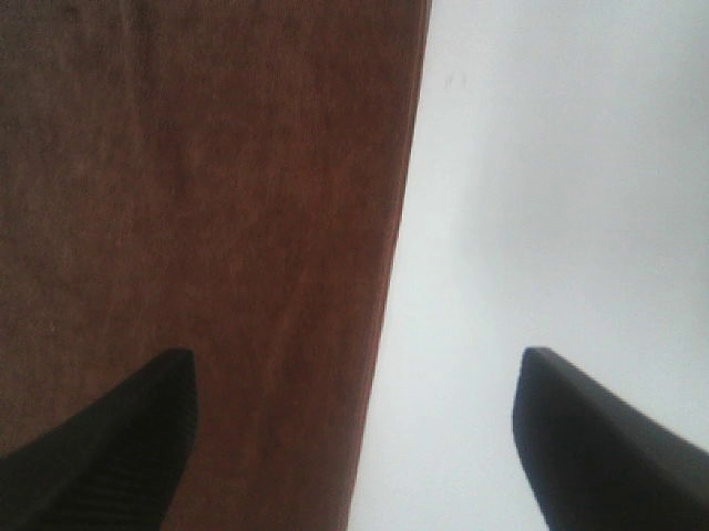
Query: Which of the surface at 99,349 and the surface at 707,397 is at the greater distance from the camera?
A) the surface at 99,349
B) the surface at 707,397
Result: A
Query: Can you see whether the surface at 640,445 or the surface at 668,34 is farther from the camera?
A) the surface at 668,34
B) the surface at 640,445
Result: A
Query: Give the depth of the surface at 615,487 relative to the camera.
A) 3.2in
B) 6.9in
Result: A
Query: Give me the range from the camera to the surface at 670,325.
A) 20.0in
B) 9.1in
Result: B
